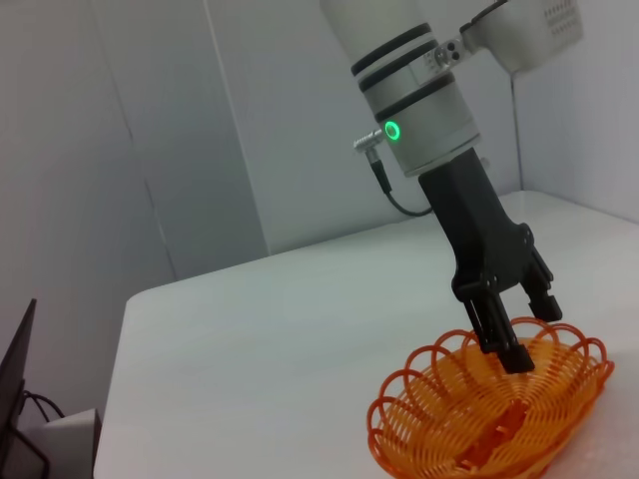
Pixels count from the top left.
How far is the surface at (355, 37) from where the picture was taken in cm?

36.7

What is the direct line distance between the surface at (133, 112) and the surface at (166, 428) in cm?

74.4

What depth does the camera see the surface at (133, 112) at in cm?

109.1

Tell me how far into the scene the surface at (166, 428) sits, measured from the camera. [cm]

49.0

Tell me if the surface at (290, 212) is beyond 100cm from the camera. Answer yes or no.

No

